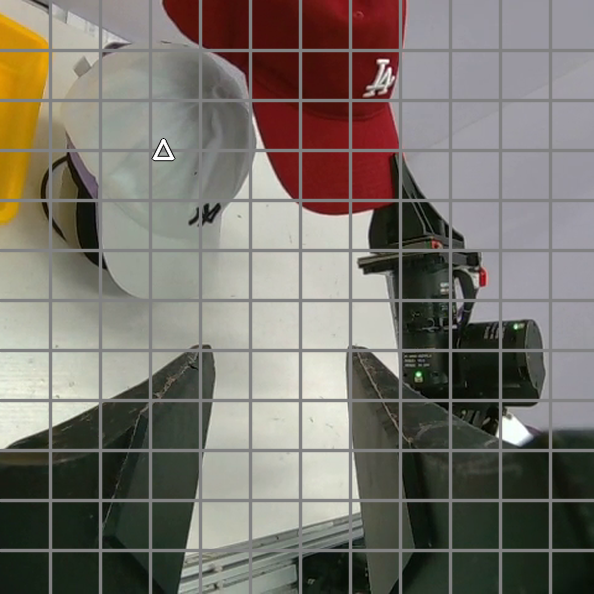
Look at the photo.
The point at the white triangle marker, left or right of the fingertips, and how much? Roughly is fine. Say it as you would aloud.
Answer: left: one hundred fourteen millimetres
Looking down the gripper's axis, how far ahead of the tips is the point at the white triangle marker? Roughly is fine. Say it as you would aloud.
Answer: two hundred ninety-four millimetres
